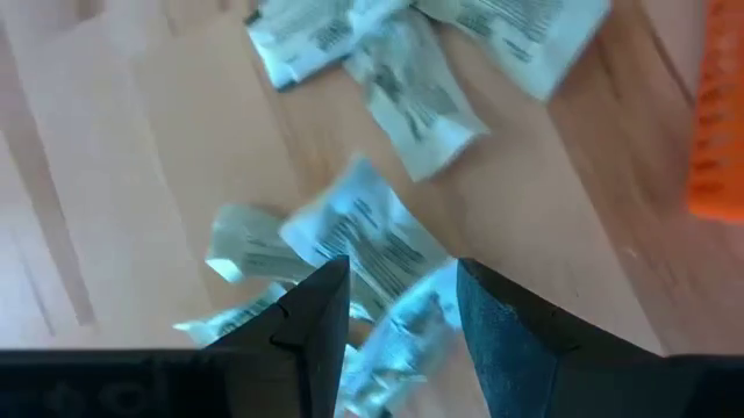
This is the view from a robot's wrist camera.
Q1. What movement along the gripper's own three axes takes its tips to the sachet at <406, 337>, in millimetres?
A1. left by 0 mm, down by 20 mm, back by 1 mm

